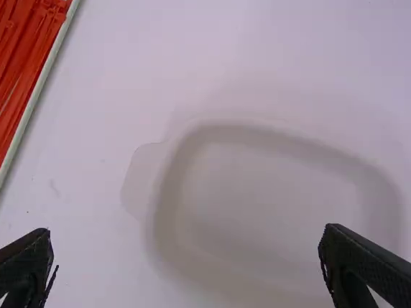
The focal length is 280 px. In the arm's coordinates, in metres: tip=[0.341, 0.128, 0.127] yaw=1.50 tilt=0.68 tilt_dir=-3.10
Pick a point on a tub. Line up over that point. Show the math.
Tub: pixel (272, 201)
Where the gripper would land: (205, 217)
Error right in the image: about 0.059 m
Error up in the image: about 0.013 m
Image right, in the arm's axes = (cos(yaw), sin(yaw)) = (cos(1.50), sin(1.50)) = (0.071, 0.997)
Image up, in the arm's axes = (-sin(yaw), cos(yaw)) = (-0.997, 0.071)
Move = error right * image right + error up * image up = 0.059 * (0.071, 0.997) + 0.013 * (-0.997, 0.071) = (-0.009, 0.060) m
New position = tip + move = (0.341, 0.128) + (-0.009, 0.060) = (0.332, 0.188) m
Length of the move = sqrt((-0.009)^2 + 0.060^2) = 0.061 m
Lined up to begin with (within 0.02 m)? 0.061 >= 0.02, so no
